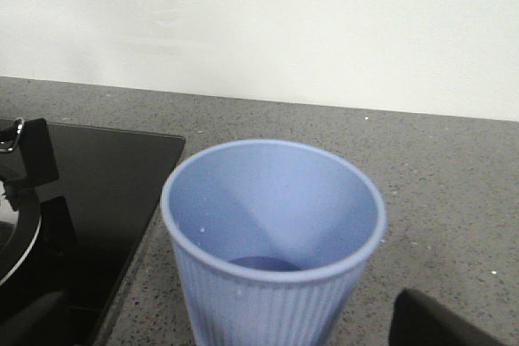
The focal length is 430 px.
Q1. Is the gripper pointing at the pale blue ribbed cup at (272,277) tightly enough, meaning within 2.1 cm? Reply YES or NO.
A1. YES

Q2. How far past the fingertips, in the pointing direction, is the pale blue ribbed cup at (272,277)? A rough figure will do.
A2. It's 2 cm.

